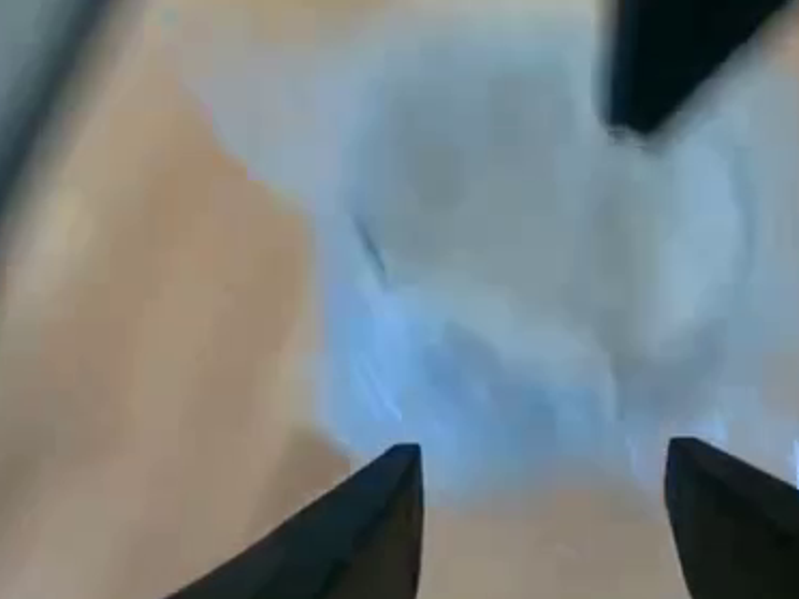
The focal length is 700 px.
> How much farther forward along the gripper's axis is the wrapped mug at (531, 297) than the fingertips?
6.2 inches or so.
